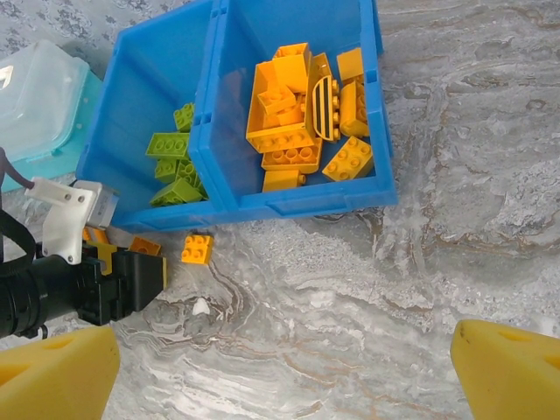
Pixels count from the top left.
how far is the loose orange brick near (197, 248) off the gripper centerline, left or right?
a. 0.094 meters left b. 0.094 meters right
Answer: a. 0.094 meters left
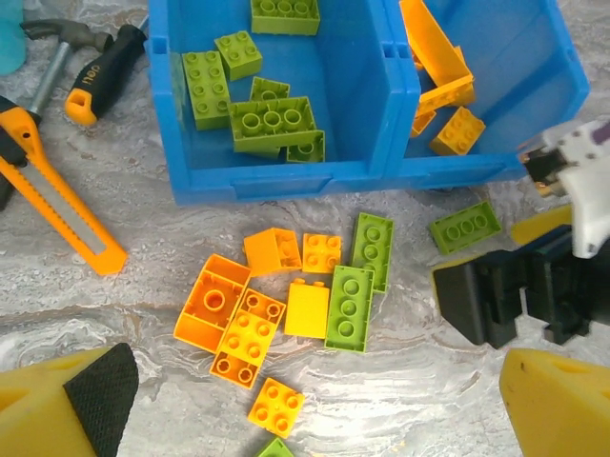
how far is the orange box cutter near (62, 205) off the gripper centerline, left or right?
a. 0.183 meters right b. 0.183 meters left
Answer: b. 0.183 meters left
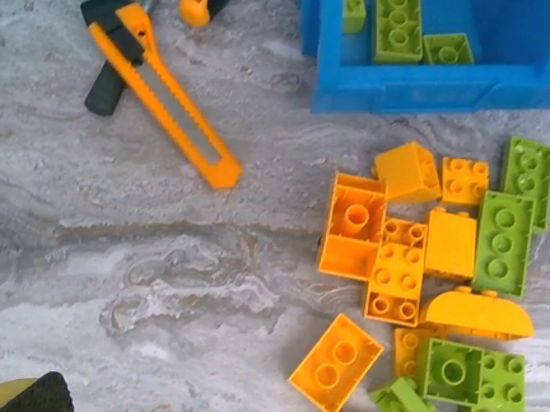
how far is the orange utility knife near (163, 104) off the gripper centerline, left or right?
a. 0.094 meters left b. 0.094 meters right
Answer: a. 0.094 meters left
